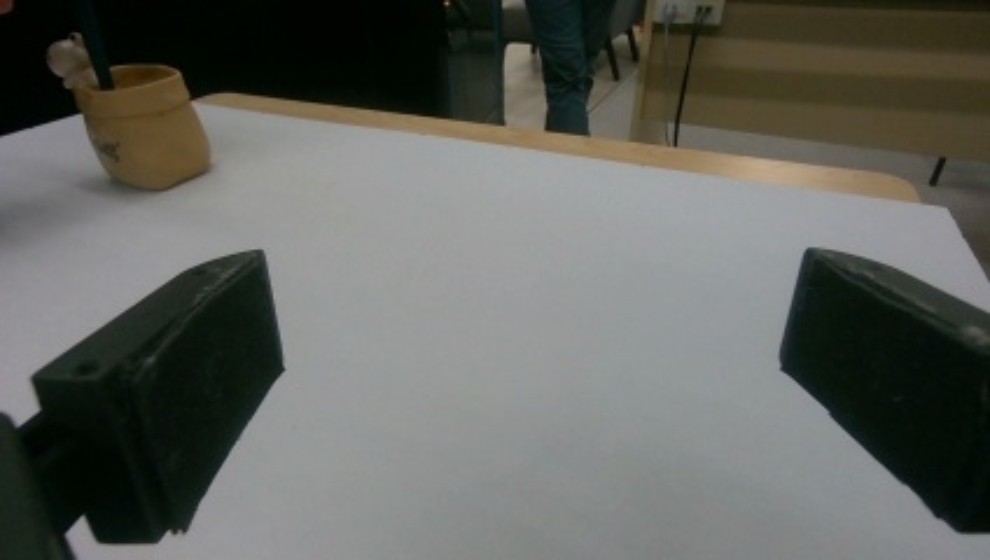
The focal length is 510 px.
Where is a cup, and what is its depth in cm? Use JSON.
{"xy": [143, 127], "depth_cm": 36.7}
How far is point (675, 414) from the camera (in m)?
0.202
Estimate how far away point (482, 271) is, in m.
0.290
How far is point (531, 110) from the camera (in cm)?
266.5
